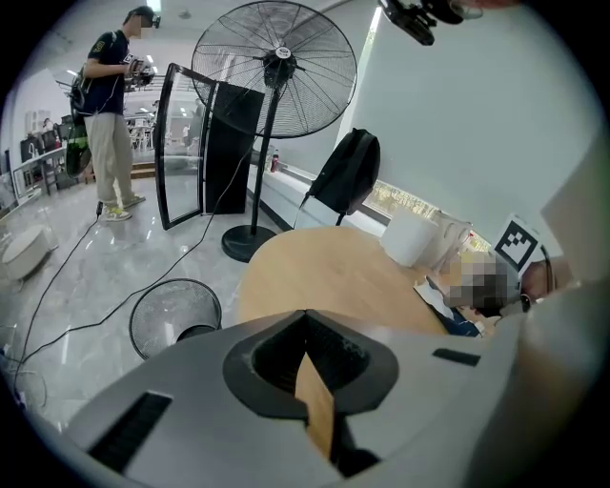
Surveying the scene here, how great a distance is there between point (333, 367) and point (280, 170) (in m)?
1.75

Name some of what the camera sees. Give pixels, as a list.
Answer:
- person (110, 114)
- standing fan (276, 71)
- bin (174, 315)

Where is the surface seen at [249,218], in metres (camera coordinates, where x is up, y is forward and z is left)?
(0.221, 1.248, 0.490)

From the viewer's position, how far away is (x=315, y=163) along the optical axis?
3.496ft

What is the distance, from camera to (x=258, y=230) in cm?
105.4

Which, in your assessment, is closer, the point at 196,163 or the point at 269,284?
the point at 269,284

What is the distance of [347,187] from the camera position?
0.66 metres

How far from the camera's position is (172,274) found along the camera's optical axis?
0.56 meters

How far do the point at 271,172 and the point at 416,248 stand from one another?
1.49m

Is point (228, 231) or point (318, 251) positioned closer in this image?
point (318, 251)

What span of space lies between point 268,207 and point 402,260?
126.0cm

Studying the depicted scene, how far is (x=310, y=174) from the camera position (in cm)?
113.4

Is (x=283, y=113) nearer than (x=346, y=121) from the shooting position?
Yes

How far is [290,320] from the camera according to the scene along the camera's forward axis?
0.09 metres

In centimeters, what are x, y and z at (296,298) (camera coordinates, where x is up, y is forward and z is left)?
(-7.1, 17.5, 0.8)

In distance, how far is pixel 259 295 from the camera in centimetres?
16.3

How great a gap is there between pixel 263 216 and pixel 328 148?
0.84 metres

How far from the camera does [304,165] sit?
3.835ft
